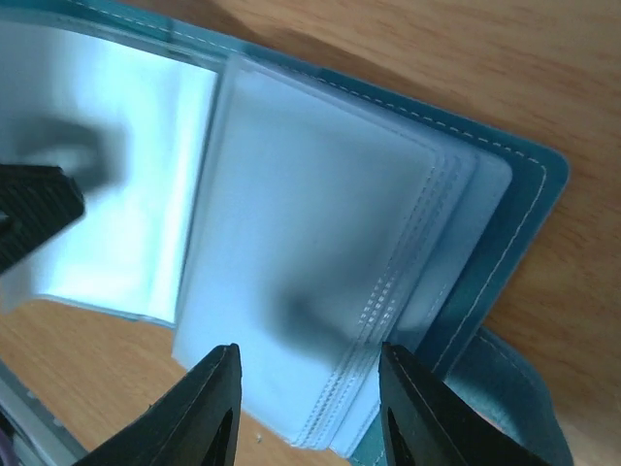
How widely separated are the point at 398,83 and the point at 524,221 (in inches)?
1.57

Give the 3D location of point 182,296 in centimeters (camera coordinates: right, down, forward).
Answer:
(-3.9, 2.1, 11.8)

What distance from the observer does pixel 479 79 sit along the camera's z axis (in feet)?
0.252

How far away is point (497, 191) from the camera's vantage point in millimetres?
74

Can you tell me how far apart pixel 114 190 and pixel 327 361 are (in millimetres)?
78

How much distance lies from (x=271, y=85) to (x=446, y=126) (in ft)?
0.128

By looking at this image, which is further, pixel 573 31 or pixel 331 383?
pixel 331 383

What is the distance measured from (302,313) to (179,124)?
6.0 cm

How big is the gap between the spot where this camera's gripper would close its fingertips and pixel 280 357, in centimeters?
1.2

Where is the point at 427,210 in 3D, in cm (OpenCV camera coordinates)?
(2.4, -0.4, 7.7)

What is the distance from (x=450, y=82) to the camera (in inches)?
3.13

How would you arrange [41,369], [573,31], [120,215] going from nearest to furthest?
[573,31] → [120,215] → [41,369]

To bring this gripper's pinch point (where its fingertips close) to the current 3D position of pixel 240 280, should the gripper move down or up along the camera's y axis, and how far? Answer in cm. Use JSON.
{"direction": "up", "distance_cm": 2.0}

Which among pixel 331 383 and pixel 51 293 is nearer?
pixel 331 383

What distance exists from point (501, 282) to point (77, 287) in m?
0.130

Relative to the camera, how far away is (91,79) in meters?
0.098

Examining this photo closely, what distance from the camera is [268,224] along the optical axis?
9.5 centimetres

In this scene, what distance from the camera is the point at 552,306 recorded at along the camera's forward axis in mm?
81

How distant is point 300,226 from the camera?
0.091 metres

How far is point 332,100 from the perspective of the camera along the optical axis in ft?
0.262

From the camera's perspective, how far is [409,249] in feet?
0.265

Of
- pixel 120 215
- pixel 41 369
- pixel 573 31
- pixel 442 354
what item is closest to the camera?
pixel 573 31

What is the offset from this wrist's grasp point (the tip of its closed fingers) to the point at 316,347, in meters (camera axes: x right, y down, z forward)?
(0.002, -0.004, 0.002)

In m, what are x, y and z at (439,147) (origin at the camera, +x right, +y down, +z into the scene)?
(0.025, -0.016, 0.074)

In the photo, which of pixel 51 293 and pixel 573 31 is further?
pixel 51 293

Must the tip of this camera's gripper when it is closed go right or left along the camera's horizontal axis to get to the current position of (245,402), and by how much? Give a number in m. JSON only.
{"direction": "left", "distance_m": 0.020}

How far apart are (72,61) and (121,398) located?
0.509 ft
